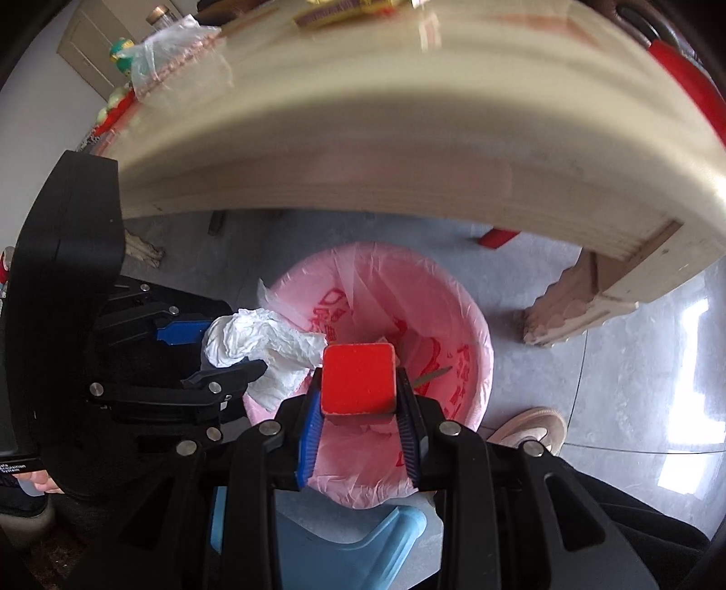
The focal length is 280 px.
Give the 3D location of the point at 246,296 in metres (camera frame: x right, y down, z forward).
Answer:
(-0.285, -0.026, 0.661)

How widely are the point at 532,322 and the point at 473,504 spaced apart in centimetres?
43.9

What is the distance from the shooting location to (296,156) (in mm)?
135

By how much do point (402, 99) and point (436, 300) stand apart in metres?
0.225

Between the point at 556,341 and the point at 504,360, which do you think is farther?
the point at 504,360

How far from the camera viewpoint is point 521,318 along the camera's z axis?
0.468 metres

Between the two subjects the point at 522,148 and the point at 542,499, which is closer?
the point at 542,499

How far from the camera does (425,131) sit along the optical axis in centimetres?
9.7

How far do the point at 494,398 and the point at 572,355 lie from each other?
184 mm

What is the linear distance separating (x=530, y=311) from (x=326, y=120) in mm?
456

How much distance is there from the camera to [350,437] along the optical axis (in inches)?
13.99

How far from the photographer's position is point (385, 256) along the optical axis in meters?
0.281

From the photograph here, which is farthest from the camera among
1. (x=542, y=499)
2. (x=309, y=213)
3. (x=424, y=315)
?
(x=309, y=213)

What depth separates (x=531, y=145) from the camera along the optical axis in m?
0.081

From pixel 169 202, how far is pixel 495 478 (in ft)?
1.159

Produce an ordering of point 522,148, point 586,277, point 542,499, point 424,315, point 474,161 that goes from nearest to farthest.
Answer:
point 542,499 < point 522,148 < point 474,161 < point 586,277 < point 424,315

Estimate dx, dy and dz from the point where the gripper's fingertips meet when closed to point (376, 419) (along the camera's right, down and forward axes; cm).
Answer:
(0.5, 0.8, -2.5)

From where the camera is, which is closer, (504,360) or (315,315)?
(315,315)

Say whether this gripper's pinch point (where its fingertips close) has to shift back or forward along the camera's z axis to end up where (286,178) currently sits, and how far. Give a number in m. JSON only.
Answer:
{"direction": "forward", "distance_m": 0.035}

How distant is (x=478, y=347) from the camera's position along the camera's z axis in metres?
0.230

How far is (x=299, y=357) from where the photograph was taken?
0.173 metres

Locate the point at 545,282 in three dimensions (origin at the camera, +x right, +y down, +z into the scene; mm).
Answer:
(374, -49, 472)

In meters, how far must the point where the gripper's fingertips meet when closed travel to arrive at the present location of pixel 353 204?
0.127

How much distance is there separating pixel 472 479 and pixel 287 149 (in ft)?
0.530

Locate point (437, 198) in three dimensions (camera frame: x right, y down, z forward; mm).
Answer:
(45, -63, 150)

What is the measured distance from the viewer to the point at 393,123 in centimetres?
9.8

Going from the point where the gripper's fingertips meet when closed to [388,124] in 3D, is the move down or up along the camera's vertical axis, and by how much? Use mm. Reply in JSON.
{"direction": "up", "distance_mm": 113}
